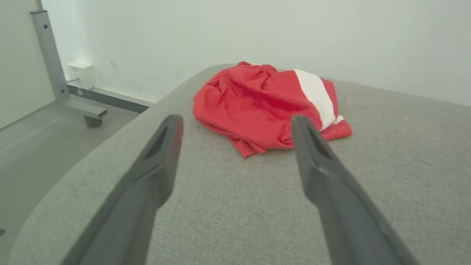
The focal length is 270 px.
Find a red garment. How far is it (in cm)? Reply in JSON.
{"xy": [250, 99], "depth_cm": 35.9}
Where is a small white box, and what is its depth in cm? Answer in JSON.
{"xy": [82, 72], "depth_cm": 95.4}
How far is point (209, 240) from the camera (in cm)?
23.1
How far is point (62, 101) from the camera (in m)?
0.931
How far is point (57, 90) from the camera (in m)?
0.901
